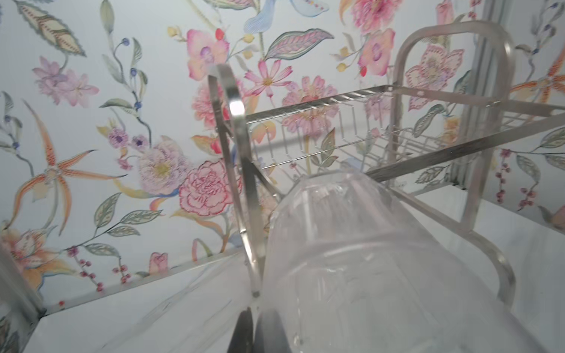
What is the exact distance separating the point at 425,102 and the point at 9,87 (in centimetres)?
93.2

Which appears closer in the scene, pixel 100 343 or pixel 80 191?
pixel 100 343

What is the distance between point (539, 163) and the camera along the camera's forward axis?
683mm

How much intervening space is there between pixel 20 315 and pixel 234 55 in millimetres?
695

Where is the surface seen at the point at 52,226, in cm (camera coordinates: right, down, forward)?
(-48.7, 9.8, 48.8)

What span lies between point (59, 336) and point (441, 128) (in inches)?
41.45

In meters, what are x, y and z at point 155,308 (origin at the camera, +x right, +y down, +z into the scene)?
(-0.265, 0.256, 0.496)

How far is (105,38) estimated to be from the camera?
0.43 meters

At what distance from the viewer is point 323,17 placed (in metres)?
0.57

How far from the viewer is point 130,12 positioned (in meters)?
0.43

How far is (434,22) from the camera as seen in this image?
2.180 feet

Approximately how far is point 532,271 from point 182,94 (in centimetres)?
75.0

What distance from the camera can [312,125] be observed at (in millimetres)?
653

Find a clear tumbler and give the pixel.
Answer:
(371,276)

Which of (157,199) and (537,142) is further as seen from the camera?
(537,142)

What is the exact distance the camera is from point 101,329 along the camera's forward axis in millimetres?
459

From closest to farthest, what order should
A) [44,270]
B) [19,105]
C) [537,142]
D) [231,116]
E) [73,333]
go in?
[231,116]
[19,105]
[73,333]
[44,270]
[537,142]

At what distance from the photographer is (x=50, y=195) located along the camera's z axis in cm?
47.0
